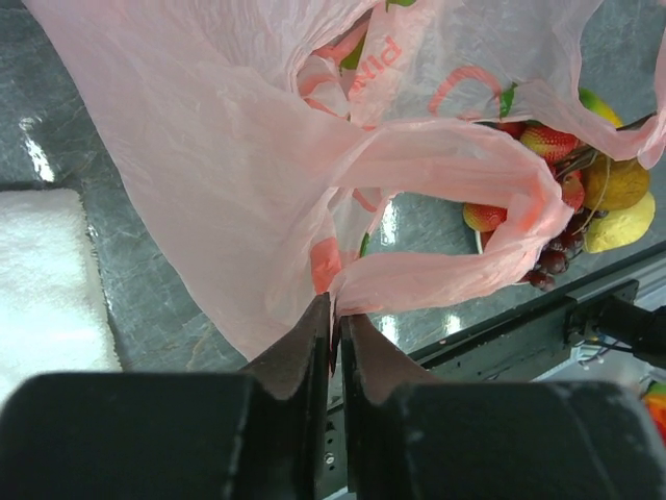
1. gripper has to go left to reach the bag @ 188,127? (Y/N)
Y
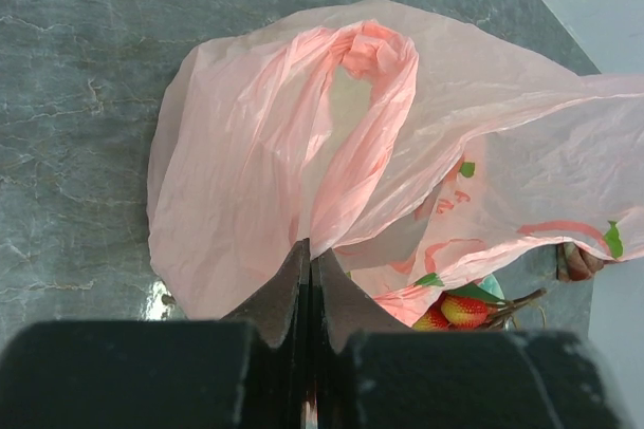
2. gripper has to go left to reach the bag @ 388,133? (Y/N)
N
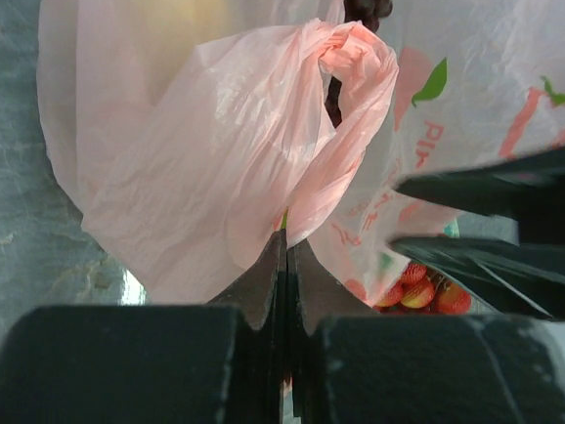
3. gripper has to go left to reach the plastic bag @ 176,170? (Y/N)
Y
